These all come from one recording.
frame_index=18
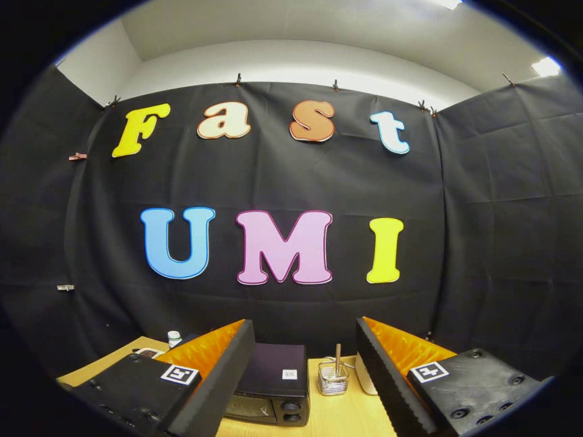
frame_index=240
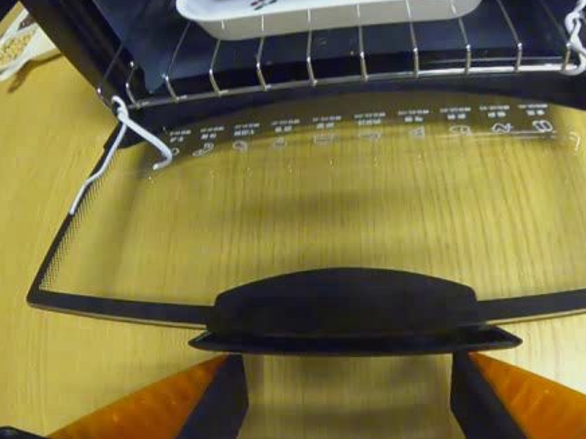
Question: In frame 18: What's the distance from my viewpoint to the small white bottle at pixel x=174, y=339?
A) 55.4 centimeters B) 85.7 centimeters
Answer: A) 55.4 centimeters

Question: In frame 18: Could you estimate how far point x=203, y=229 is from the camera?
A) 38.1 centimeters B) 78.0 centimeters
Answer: B) 78.0 centimeters

